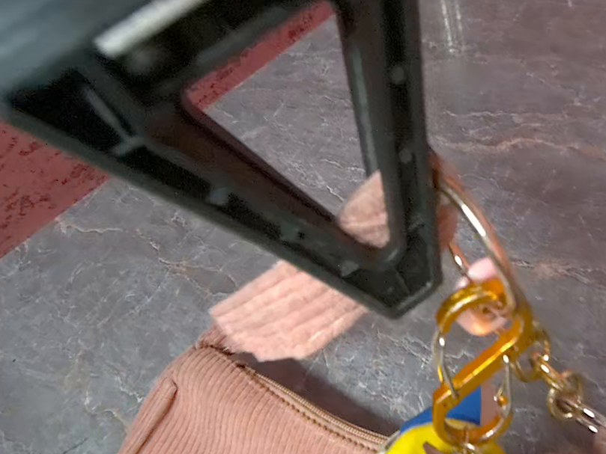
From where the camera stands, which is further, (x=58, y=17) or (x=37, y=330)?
(x=37, y=330)

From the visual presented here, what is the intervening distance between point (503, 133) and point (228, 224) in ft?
1.096

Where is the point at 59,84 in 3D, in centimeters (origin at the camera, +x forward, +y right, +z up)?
(7.4, -3.1, 1.7)

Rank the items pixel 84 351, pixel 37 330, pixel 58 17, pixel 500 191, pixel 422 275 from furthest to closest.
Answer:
pixel 37 330
pixel 84 351
pixel 500 191
pixel 422 275
pixel 58 17

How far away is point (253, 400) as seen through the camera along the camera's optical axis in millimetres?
269

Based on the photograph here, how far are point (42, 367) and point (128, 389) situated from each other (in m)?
0.082

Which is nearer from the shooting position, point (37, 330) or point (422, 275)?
point (422, 275)

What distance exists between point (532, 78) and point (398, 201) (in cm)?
36.7

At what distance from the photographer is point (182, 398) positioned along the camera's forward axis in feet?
0.945

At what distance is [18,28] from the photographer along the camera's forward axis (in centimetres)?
7.0

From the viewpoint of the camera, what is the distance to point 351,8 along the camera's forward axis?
7.8cm

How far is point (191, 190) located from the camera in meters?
0.087

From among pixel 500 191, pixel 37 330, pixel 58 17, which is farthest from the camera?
pixel 37 330

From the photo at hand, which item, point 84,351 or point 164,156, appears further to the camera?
point 84,351

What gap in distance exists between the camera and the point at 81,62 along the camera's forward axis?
7.2 centimetres

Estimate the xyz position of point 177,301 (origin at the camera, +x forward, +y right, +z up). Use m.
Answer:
(0.396, -0.085, -0.050)

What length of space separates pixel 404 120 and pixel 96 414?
1.100ft

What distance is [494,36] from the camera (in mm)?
451

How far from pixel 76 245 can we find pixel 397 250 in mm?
438

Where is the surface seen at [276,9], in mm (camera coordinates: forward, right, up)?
(79, -3, 31)

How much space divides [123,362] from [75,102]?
333 millimetres

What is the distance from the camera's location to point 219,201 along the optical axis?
8.9 centimetres

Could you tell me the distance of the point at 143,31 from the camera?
7.2 centimetres
